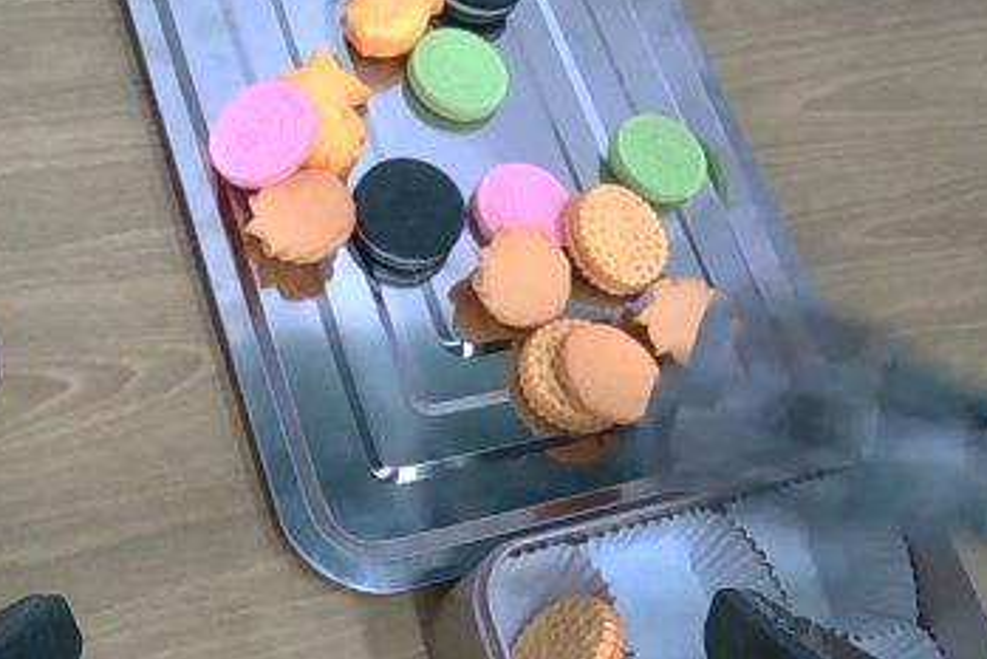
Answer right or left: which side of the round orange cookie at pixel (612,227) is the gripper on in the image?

left

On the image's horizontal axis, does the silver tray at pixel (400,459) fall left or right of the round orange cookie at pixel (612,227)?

left

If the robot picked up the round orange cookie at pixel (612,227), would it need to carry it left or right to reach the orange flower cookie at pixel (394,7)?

left

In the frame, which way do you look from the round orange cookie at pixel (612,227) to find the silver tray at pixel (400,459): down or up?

down

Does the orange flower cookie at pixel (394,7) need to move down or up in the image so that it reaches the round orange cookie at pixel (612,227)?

down

